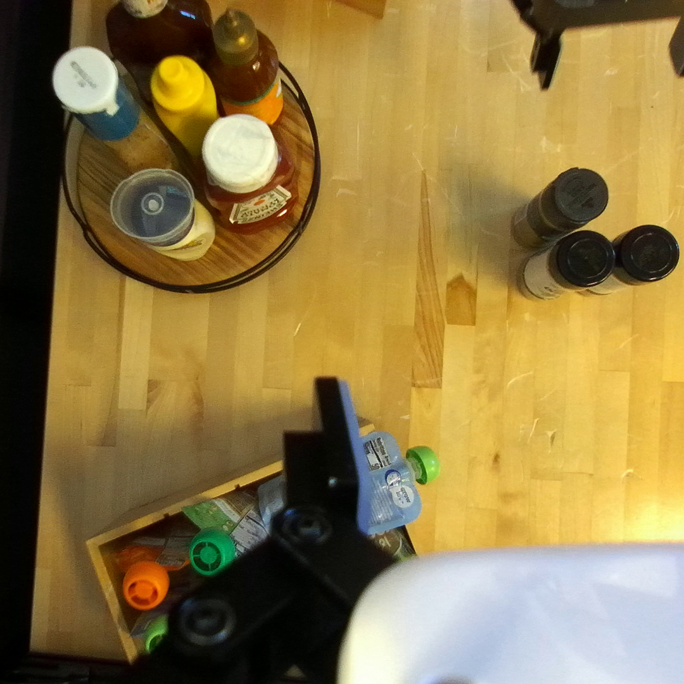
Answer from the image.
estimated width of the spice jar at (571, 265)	4.1 cm
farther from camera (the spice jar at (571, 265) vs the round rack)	The round rack
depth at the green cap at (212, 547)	48.9 cm
